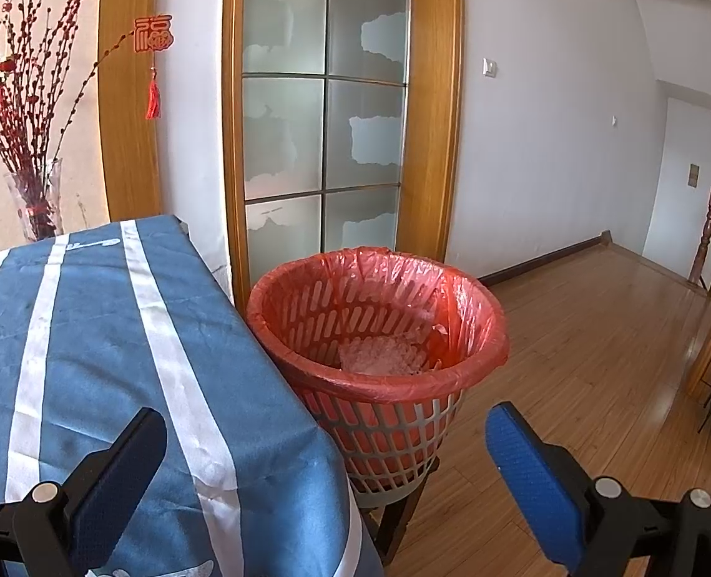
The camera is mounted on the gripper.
Operator: distance from camera to the red-lined wastebasket at (378, 342)?
Robot: From the viewpoint of this photo, the red-lined wastebasket at (378, 342) is 22.1in away.
Operator: Range to the spot at (160, 133)?
Robot: The spot at (160, 133) appears at a camera distance of 35.8in.
Operator: Compute the depth of the spot at (195, 163) in camera coordinates.
Robot: The spot at (195, 163) appears at a camera distance of 39.7in.
Operator: Range to the spot at (334, 327)?
Robot: Measured from the camera, the spot at (334, 327) is 21.4in away.
Operator: From where this photo was taken, how far away is the spot at (545, 383)?
Robot: The scene depth at the spot at (545, 383) is 55.9in.
Operator: i need the depth for the spot at (600, 322)
Robot: The camera is separated from the spot at (600, 322) by 75.2in.
Operator: What's the z-distance of the spot at (442, 84) from the camera?
Robot: The depth of the spot at (442, 84) is 58.0in.
